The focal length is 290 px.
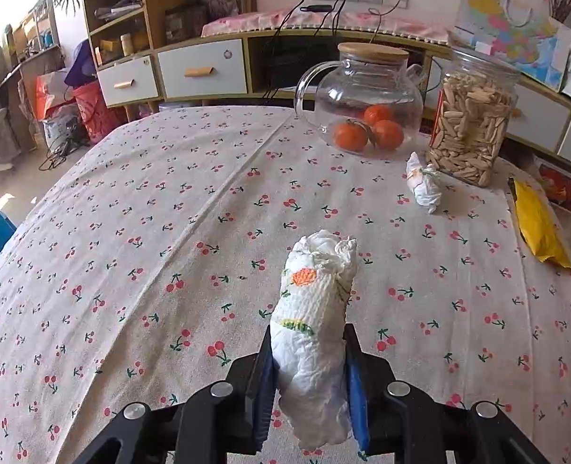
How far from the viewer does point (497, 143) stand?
24.8 cm

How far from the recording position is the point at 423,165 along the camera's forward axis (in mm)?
272

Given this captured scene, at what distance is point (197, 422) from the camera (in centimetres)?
6.1

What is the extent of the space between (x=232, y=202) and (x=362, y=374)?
225 millimetres

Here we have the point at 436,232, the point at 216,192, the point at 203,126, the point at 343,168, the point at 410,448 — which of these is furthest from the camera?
the point at 203,126

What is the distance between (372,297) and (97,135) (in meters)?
1.647

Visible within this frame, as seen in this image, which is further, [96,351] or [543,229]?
[543,229]

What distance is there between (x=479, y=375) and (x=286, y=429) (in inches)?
5.18

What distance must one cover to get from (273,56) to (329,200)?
2.566 feet

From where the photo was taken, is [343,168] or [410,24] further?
[410,24]

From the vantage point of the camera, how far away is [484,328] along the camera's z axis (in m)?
0.169

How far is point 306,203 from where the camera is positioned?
0.915ft

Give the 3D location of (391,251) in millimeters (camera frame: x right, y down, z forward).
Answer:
(87, 15, 229)

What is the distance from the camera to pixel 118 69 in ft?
3.131

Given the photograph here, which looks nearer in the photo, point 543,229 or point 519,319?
point 519,319

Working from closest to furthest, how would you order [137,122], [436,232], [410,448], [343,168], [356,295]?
1. [410,448]
2. [356,295]
3. [436,232]
4. [343,168]
5. [137,122]

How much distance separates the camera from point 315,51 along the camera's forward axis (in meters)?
0.800

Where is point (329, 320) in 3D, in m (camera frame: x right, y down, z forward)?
(0.014, 0.029, 0.093)

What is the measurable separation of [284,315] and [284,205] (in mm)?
190

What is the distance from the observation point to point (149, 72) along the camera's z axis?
3.076 ft

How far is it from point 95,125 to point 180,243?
149.5cm

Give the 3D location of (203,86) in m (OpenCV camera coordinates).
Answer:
(-0.301, -0.530, 0.935)

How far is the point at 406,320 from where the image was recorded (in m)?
0.183
